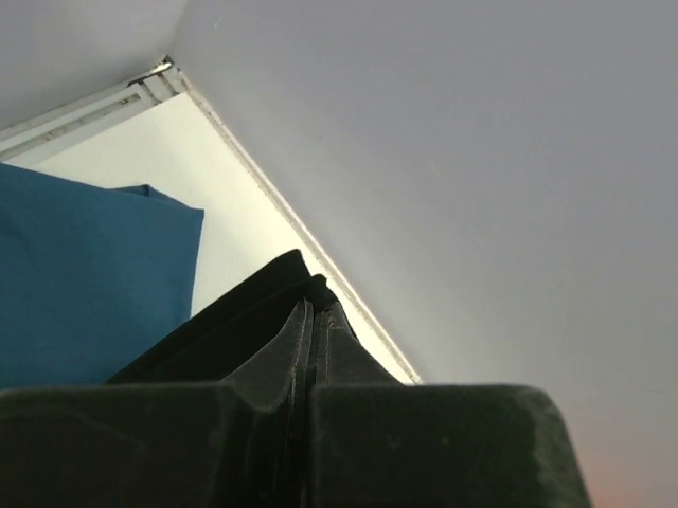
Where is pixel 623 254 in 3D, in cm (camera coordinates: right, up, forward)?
(25.1, 0.4, 36.6)

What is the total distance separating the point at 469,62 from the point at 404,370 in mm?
486

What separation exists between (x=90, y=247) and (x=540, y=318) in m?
0.491

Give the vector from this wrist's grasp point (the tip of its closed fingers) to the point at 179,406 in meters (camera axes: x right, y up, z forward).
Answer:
(-0.006, 0.007, -0.117)

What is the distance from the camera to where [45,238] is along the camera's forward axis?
15.54 inches

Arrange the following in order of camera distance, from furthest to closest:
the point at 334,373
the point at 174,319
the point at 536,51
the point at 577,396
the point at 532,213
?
the point at 577,396
the point at 174,319
the point at 532,213
the point at 536,51
the point at 334,373

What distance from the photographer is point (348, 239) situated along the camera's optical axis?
1.900 ft

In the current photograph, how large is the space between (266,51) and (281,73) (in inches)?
1.08

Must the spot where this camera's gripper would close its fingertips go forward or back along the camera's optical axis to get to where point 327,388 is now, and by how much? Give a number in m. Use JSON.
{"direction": "back", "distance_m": 0.115}

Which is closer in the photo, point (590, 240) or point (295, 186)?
point (590, 240)

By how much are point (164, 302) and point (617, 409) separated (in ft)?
1.774

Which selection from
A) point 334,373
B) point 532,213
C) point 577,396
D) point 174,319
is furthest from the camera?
point 577,396

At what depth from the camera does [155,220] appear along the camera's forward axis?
463 mm

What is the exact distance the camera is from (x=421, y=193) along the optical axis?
0.455 m

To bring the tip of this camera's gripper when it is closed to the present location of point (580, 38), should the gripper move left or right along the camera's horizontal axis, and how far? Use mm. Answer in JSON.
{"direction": "right", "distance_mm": 172}

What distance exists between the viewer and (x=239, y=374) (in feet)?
0.269

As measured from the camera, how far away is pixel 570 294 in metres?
0.426

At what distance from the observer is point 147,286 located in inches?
17.60

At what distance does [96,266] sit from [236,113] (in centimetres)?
26.1

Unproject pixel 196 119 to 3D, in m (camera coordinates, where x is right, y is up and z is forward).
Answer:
(-0.194, 0.187, 0.551)

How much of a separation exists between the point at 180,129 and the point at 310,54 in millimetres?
214

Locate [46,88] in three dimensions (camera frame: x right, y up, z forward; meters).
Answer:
(-0.304, 0.176, 0.422)

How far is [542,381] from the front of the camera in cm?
53.3

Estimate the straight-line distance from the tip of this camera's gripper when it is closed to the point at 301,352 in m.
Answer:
0.055

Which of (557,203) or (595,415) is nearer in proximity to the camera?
(557,203)

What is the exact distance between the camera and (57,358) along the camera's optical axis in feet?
1.243

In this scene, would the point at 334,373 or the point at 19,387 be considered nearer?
the point at 334,373
